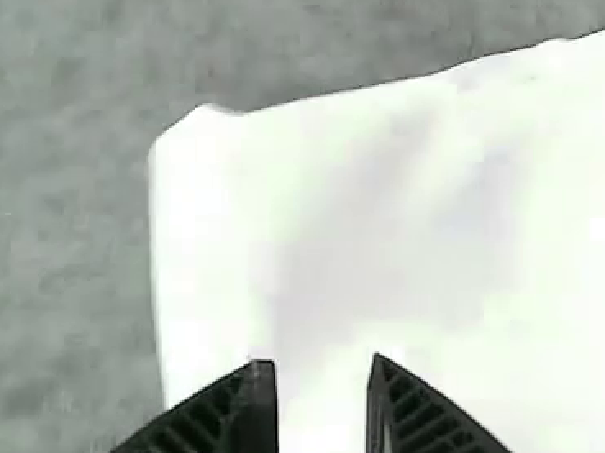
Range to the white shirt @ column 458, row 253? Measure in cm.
23.6 centimetres
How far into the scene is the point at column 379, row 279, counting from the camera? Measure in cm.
23.1 centimetres
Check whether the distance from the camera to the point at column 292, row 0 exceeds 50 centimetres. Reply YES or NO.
NO
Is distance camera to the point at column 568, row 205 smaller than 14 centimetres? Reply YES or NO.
NO
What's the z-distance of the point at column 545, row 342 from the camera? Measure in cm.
23.5 centimetres
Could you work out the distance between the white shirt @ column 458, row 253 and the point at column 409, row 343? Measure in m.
0.033 metres
